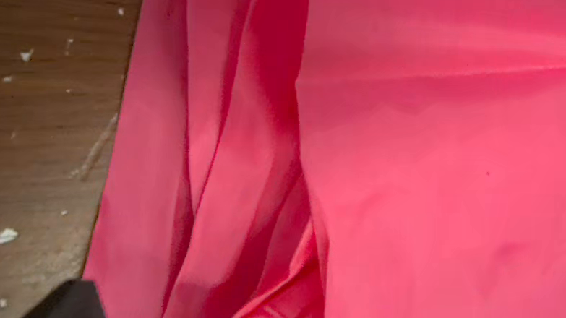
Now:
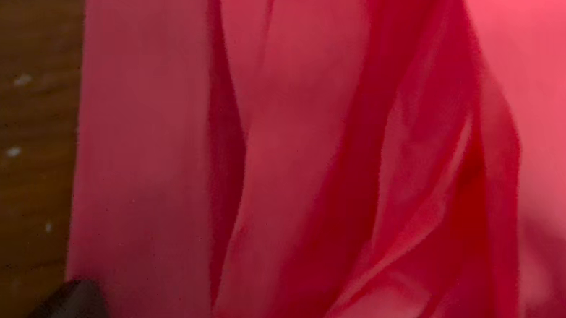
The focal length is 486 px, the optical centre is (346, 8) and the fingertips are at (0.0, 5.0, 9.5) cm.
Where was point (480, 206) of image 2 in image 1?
[318, 278]
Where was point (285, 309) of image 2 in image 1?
out of view
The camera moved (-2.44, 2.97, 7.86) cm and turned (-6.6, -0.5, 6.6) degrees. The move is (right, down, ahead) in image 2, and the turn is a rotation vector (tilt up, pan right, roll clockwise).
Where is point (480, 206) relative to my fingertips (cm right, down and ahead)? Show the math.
In image 1: (318, 278)
Lens distortion: small
With the camera's turn undone = (318, 278) rotated by (6.6, 0.5, -6.6) degrees = (350, 210)
Parallax in x = 350 - 480 = -130 px
Pixels from centre = 350 - 346 = 4 px
Depth = (focal length * move right - pixels from centre * move ahead) / parallax = (486 * (-2.44) - 4 * 7.86) / (-130) = (-1185.84 - 31.44) / (-130) = -1217.28 / (-130) = 9.4 cm
Right of the camera: about 2.6 cm
Down from the camera: about 3.5 cm
Offset = (right, down, depth) - fingertips = (2.6, 3.5, 9.4) - (0.0, 5.0, 9.5) = (2.6, -1.5, -0.1) cm
If I closed now, would that point be between the fingertips? maybe
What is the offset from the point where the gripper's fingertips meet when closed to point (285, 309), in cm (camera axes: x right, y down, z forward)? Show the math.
In image 1: out of view, so can't triangulate
Depth: about 10.0 cm
Right of the camera: about -1.2 cm
Down from the camera: about 5.7 cm
Offset = (right, down, depth) - fingertips = (-1.2, 5.7, 10.0) - (0.0, 5.0, 9.5) = (-1.2, 0.7, 0.5) cm
If I closed now, would that point be between the fingertips? yes
